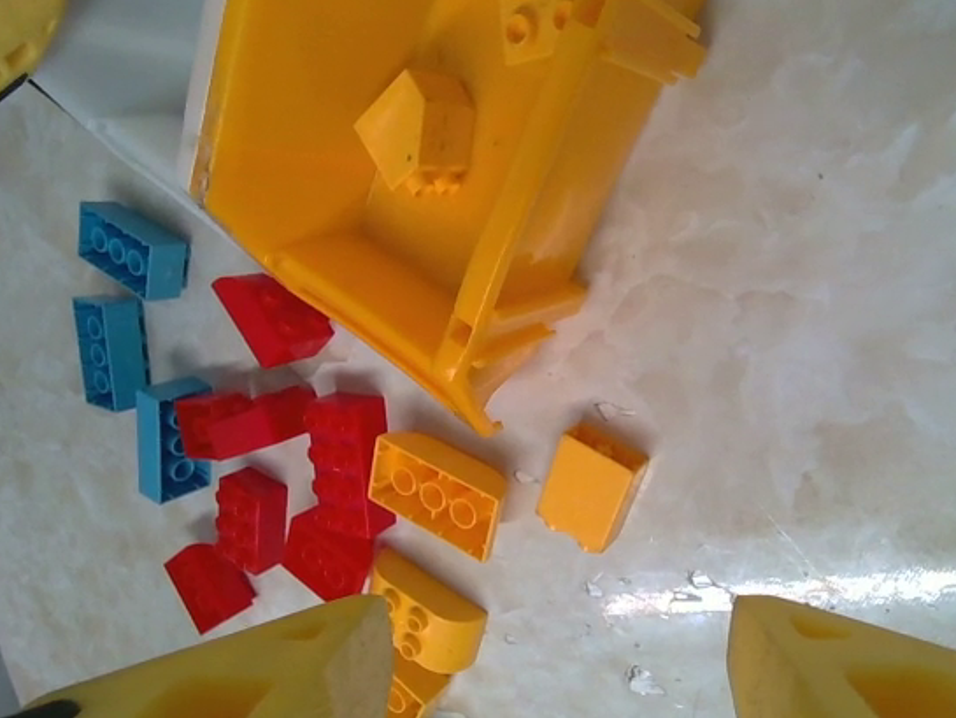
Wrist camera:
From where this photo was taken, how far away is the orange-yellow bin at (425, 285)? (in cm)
I'd say 28.4 centimeters.
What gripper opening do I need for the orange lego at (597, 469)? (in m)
My estimate is 0.033 meters.
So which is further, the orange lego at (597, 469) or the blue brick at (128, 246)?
The farther one is the blue brick.
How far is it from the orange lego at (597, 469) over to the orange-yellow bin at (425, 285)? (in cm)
The distance is about 10.3 centimeters.
